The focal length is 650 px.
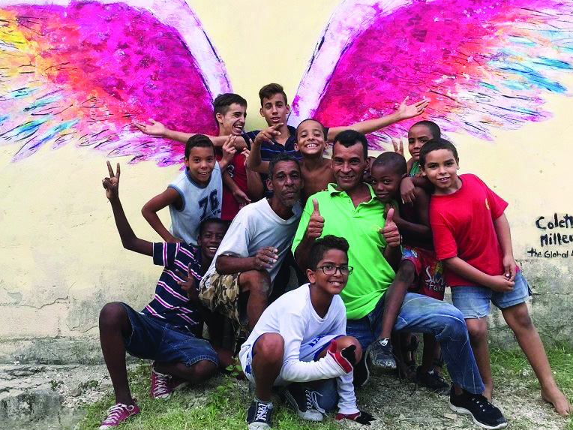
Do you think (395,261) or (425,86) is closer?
(395,261)

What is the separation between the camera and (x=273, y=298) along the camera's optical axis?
11.2 ft

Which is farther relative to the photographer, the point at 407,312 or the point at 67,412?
the point at 67,412

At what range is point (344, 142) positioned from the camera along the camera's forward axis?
10.1 ft

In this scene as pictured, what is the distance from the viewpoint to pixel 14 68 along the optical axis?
3.78 m

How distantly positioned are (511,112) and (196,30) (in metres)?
1.93

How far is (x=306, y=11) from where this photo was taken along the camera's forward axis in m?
3.81

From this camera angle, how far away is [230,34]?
3800 millimetres

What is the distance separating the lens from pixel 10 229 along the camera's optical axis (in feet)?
12.5

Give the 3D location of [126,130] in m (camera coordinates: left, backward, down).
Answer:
(0.95, -3.80, -0.50)

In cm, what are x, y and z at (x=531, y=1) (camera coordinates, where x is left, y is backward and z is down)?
(-145, -382, -126)

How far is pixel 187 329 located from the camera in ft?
10.9

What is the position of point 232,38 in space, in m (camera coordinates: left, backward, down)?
(0.32, -3.80, -1.05)

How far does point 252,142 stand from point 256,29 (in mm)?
742

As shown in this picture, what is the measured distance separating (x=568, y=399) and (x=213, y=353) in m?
1.72

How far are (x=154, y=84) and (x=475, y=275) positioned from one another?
2124 mm

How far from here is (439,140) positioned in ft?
9.91

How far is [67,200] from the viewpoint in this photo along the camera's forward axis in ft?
12.5

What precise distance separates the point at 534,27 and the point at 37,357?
3545 mm

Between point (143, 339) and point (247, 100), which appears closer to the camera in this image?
point (143, 339)

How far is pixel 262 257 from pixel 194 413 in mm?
787
